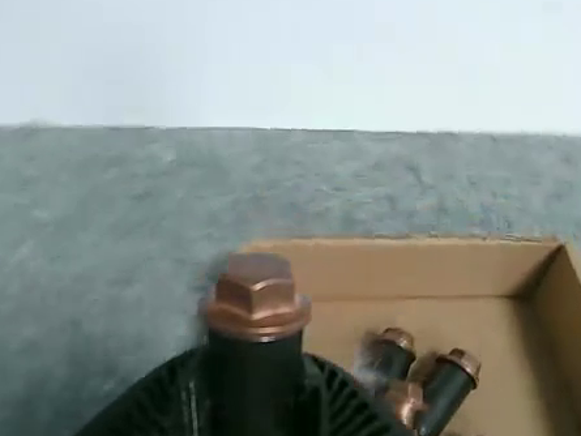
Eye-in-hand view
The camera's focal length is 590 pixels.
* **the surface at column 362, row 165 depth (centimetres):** 37.9
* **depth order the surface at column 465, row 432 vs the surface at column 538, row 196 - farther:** surface at column 538, row 196
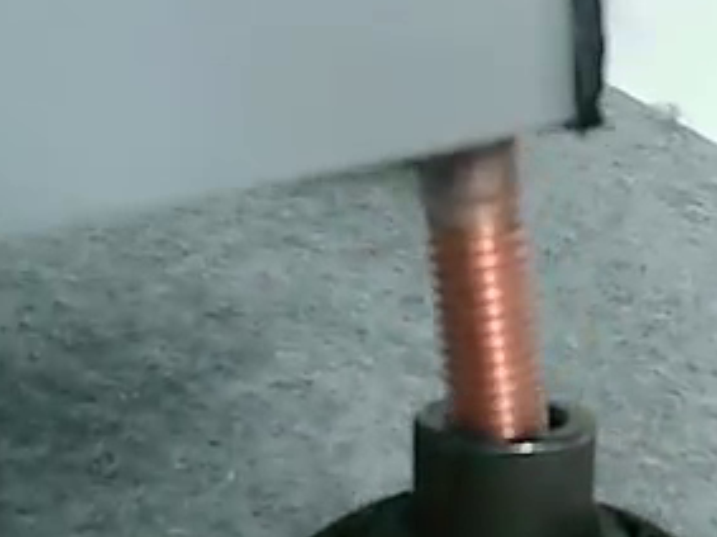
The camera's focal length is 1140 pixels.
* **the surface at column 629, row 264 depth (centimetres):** 40.2
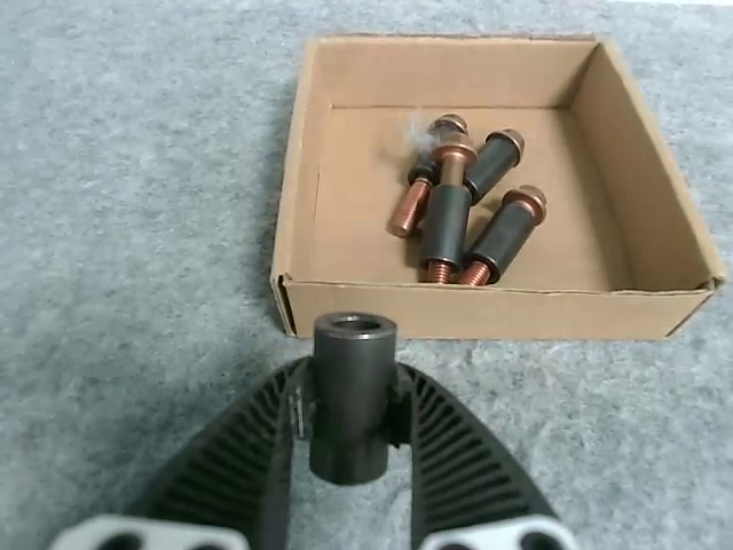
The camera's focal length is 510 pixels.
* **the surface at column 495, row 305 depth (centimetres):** 18.6
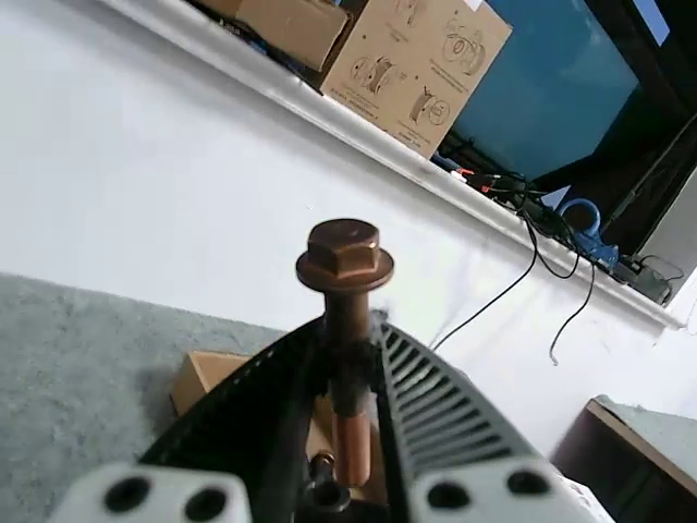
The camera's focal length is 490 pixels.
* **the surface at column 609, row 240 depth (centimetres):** 102.1
